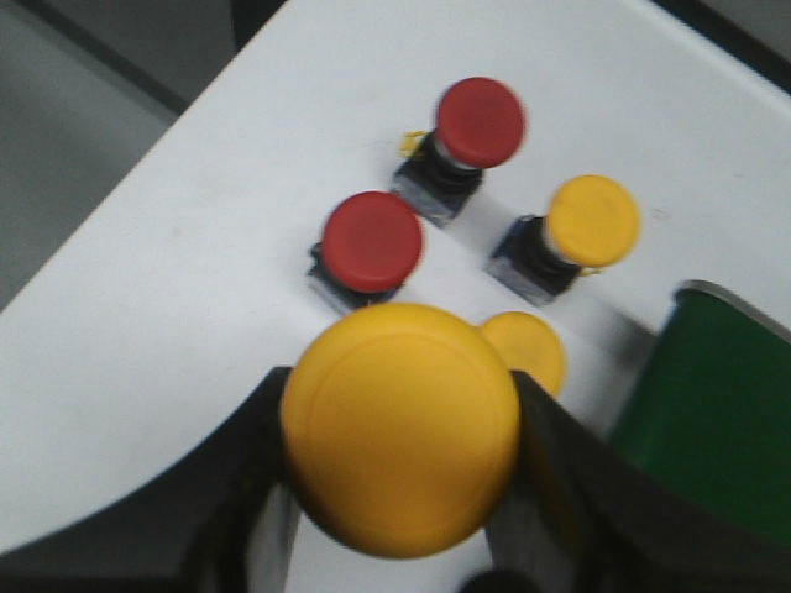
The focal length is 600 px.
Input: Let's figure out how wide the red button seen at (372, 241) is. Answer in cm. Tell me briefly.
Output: The red button seen at (372, 241) is roughly 3.5 centimetres across.
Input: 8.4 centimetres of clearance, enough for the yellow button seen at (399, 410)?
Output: yes
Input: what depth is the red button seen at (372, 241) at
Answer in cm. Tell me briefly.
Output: Measured from the camera, the red button seen at (372, 241) is 21.9 centimetres away.
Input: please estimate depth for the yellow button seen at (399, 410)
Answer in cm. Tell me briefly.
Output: In this image, the depth of the yellow button seen at (399, 410) is roughly 9.9 centimetres.
